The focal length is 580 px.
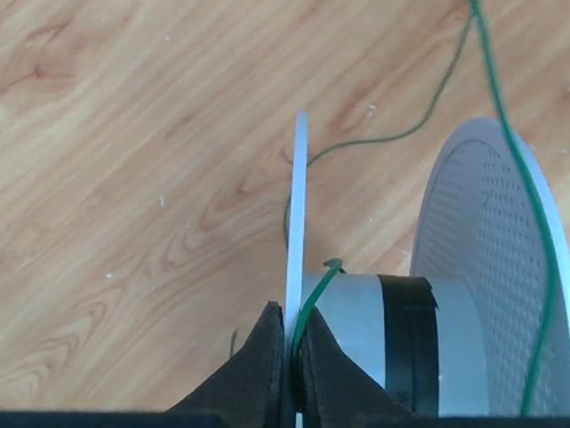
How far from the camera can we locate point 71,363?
1.304ft

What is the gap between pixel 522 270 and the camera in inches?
5.99

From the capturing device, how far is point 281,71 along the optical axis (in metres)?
0.430

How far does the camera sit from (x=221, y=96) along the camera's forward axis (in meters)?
0.428

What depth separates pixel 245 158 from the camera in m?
0.419

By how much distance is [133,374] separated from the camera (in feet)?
1.294

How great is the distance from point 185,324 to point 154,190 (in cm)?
9.9

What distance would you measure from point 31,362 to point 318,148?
0.252 m

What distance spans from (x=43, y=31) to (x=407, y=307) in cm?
38.3

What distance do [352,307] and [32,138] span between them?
0.336 meters

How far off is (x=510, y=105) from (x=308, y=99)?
148 millimetres

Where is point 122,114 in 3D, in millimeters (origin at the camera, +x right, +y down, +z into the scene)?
(-120, -73, 429)

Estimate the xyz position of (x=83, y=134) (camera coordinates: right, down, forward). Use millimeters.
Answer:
(-149, -58, 427)

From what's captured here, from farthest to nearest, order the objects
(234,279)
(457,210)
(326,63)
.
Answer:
1. (326,63)
2. (234,279)
3. (457,210)

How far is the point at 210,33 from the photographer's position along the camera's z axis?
0.438 meters

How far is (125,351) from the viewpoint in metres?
0.397

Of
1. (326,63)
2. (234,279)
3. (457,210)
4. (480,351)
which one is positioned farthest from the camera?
(326,63)

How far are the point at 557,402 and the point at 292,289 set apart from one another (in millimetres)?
65

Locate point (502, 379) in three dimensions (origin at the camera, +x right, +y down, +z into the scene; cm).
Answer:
(6.2, 4.7, 15.9)

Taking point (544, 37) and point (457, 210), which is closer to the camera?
point (457, 210)

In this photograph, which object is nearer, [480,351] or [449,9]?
[480,351]

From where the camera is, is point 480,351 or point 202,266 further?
point 202,266

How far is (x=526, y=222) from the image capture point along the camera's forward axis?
0.498 ft
